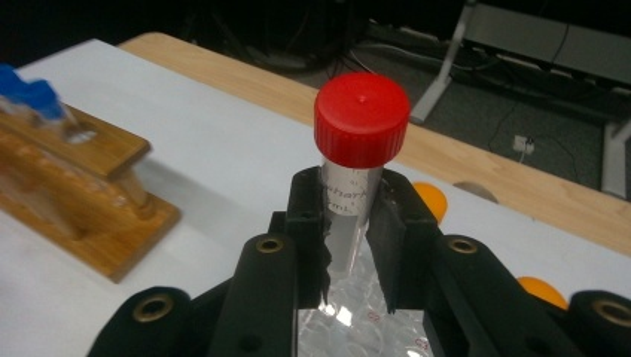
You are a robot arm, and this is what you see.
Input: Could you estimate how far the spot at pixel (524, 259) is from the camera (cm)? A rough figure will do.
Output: roughly 26 centimeters
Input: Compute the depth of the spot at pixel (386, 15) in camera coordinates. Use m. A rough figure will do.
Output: roughly 1.98 meters
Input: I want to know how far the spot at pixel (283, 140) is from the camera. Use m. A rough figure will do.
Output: roughly 0.34 meters
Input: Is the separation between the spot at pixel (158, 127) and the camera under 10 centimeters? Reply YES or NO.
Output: NO
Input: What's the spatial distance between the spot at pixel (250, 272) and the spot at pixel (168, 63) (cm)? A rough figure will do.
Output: roughly 50 centimeters
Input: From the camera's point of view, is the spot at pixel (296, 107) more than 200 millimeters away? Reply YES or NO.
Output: YES
